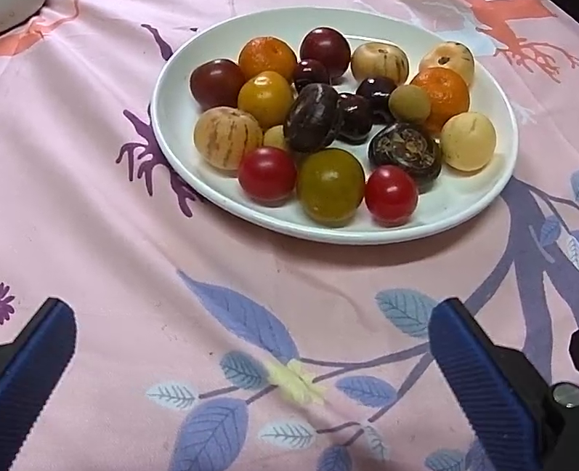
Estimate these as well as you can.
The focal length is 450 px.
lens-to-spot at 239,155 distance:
254 mm
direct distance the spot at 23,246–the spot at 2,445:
204 mm
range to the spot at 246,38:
343 mm
